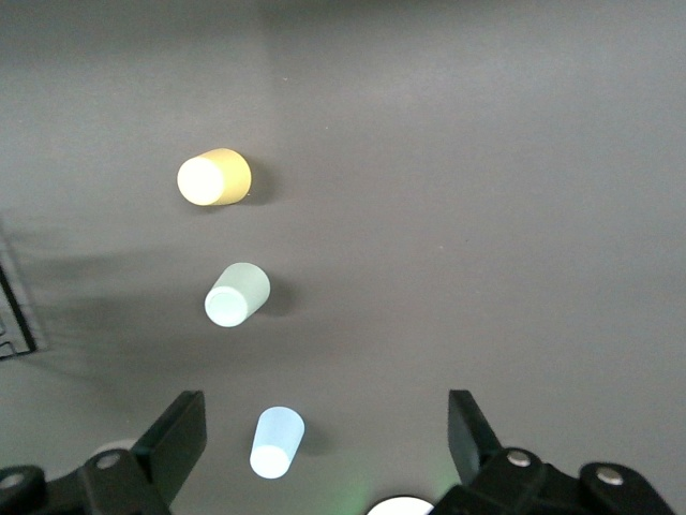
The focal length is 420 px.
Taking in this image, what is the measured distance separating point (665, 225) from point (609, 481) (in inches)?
24.16

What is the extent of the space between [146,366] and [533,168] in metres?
0.650

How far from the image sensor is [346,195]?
1.883 ft

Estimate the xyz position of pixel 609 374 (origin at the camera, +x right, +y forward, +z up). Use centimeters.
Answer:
(40.2, 62.7, -17.7)

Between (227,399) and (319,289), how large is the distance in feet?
0.806

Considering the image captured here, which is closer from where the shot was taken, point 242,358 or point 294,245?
point 294,245

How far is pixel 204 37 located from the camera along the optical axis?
528 millimetres

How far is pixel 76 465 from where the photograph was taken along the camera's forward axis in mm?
718

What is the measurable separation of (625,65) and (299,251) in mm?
484

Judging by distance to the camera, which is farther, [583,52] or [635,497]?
[583,52]

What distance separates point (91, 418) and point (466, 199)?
70.0 cm

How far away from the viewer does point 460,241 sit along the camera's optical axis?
584mm

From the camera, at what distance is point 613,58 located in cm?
51.3

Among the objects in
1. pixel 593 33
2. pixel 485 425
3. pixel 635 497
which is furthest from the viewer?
pixel 593 33

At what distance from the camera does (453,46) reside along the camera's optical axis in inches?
20.40

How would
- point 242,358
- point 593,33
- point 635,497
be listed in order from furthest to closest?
point 242,358 → point 593,33 → point 635,497

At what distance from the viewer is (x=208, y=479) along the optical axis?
2.342ft

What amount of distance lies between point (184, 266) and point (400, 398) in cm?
38.8

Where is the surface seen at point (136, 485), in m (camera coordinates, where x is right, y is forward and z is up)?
(-0.047, 0.093, -0.051)

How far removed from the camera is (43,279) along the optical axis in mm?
628

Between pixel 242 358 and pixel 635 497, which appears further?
pixel 242 358

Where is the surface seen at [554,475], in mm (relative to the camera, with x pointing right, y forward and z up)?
(53, 104, -55)

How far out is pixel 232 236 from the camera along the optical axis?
597 mm
